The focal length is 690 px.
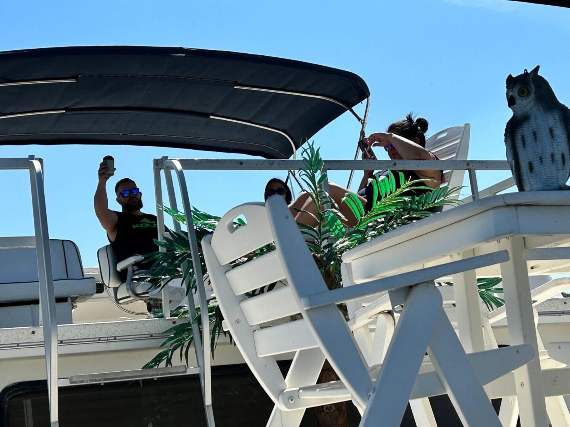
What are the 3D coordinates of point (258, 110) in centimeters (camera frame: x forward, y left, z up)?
(517, 20, 77)

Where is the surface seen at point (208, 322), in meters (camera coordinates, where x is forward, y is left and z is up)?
(2.66, 0.29, -0.42)

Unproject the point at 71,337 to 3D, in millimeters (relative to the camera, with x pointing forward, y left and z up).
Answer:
(2967, 914, -532)

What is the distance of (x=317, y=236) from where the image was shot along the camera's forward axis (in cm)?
309

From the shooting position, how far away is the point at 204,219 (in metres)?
3.12

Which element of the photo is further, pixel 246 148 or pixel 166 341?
pixel 246 148

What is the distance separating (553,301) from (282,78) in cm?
226

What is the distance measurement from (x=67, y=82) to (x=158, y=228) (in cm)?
142

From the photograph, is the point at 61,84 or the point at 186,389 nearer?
the point at 186,389

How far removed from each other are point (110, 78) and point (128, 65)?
19 cm

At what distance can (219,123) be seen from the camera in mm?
5270

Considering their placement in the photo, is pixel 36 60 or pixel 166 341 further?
pixel 36 60

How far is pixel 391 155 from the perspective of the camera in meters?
4.52

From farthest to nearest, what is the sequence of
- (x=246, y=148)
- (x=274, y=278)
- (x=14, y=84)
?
(x=246, y=148) > (x=14, y=84) > (x=274, y=278)

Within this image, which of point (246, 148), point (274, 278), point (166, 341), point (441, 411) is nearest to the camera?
point (274, 278)

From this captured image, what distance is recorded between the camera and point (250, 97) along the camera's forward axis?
4973 millimetres

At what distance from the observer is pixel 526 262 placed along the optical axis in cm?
156

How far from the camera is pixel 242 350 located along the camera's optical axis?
1.87 m

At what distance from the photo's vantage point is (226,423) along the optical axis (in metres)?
3.21

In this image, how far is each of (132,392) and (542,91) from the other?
223cm

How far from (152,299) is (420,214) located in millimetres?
2114

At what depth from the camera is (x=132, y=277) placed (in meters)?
4.29

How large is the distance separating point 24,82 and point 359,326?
319cm
